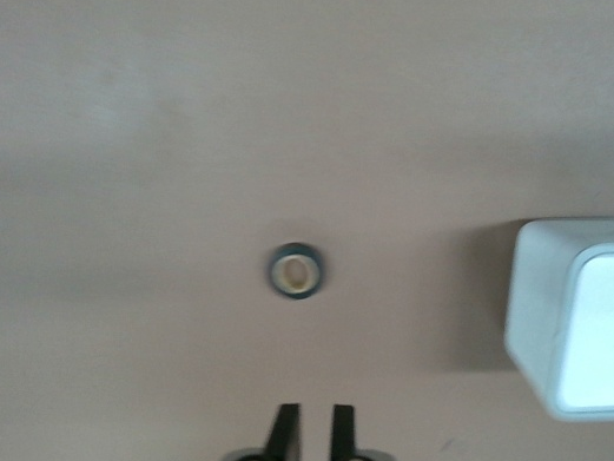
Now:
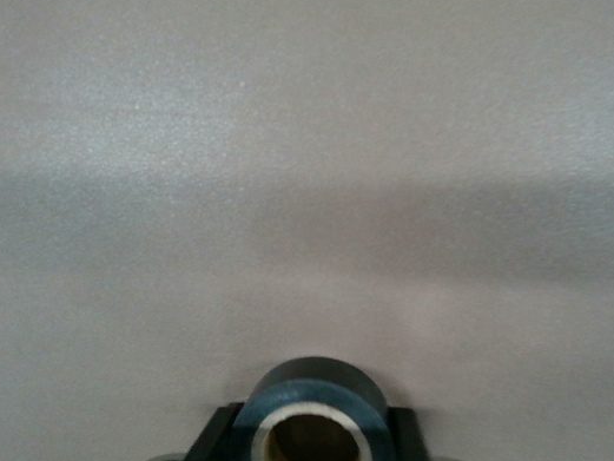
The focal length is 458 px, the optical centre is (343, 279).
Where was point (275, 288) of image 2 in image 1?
[264, 221]
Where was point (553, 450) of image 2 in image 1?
[362, 270]
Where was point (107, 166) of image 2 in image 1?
[204, 183]
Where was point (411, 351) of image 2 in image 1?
[311, 239]
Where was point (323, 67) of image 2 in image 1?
[274, 149]
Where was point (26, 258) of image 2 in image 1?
[175, 216]
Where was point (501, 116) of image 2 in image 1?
[331, 161]
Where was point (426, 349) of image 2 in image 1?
[316, 238]
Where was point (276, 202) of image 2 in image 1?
[262, 192]
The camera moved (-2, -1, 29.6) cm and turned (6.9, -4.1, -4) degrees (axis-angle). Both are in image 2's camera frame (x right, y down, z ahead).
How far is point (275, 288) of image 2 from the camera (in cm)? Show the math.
Same point in image 1: (264, 221)
Lens distortion: small
With the camera's turn undone = (264, 221) rotated by (-6.9, 4.1, 4) degrees = (300, 273)
Shift in x = 300 - 275 = 25 px
Pixels from centre = 300 - 343 = -43 px
Depth = (focal length * move right - pixels from centre * move ahead) / shift = (458 * (-2) - (-43) * 29.6) / 25 = (-916 - (-1272.8)) / 25 = 356.8 / 25 = 14.3 cm
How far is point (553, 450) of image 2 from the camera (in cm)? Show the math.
Same point in image 1: (362, 270)
Lens distortion: small
With the camera's turn undone = (362, 270) rotated by (-6.9, 4.1, 4) degrees = (394, 328)
Shift in x = 394 - 553 = -159 px
Pixels from centre = 394 - 343 = 51 px
Depth = (focal length * move right - pixels from centre * move ahead) / shift = (458 * (-2) - 51 * 29.6) / (-159) = (-916 - 1509.6) / (-159) = -2425.6 / (-159) = 15.3 cm
